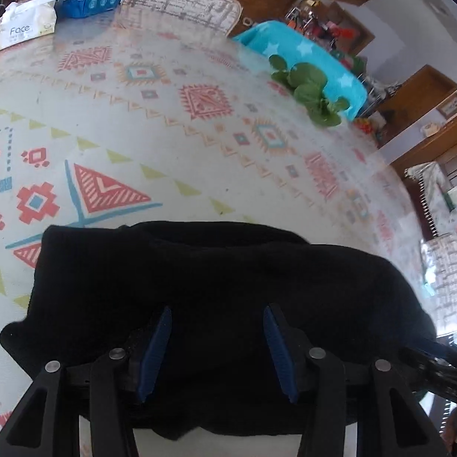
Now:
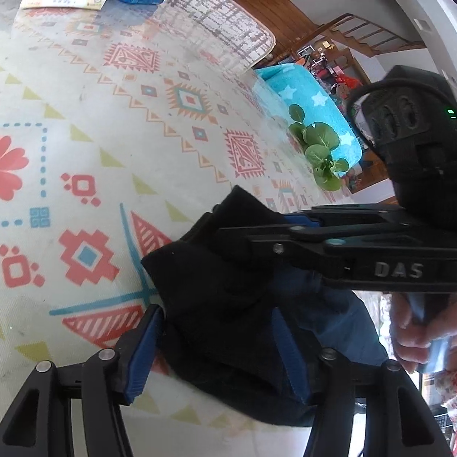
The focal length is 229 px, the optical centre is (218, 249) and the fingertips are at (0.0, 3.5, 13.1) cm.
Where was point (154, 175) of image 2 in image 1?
[97, 133]
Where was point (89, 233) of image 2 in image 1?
[39, 185]
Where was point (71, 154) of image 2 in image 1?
[29, 138]
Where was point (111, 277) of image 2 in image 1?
[53, 214]
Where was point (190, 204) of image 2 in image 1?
[131, 147]
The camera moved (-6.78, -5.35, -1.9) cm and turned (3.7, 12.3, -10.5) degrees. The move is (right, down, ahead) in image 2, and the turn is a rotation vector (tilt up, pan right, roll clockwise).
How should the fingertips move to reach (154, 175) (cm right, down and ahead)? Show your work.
Match in image 1: (97, 133)
Lens distortion: too large to triangulate
Estimated depth ~ 15.9 cm
Right of the camera ~ -4.7 cm
Down from the camera ~ -5.5 cm
From the fingertips = (right, down, depth) - fingertips = (-4.7, -5.5, 15.9) - (0.0, 3.5, 13.1) = (-4.7, -9.0, 2.8) cm
Would closing now pinch that exact spot? no
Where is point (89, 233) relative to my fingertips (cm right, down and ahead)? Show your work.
Match in image 1: (39, 185)
Lens distortion: too large to triangulate
Estimated depth ~ 11.4 cm
Right of the camera ~ -7.2 cm
Down from the camera ~ -0.9 cm
From the fingertips = (right, down, depth) - fingertips = (-7.2, -0.9, 11.4) - (0.0, 3.5, 13.1) = (-7.2, -4.4, -1.7) cm
Would closing now pinch that exact spot? no
